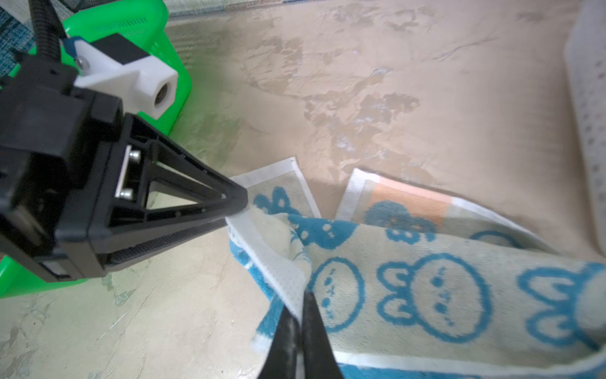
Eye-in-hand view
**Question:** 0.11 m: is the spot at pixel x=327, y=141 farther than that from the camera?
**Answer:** Yep.

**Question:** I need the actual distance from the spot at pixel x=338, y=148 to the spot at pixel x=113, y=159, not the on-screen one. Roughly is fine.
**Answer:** 0.19 m.

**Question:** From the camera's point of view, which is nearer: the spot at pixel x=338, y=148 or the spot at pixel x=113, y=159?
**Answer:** The spot at pixel x=113, y=159.

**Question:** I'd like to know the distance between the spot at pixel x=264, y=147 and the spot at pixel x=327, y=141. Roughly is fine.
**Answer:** 0.08 m.

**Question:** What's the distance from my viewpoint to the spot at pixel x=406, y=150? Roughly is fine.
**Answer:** 0.22 m.

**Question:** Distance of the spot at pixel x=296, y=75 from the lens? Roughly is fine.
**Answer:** 0.30 m.

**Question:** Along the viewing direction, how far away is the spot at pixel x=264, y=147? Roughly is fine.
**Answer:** 0.26 m.

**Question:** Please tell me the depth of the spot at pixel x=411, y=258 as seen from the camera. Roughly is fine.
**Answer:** 0.15 m.

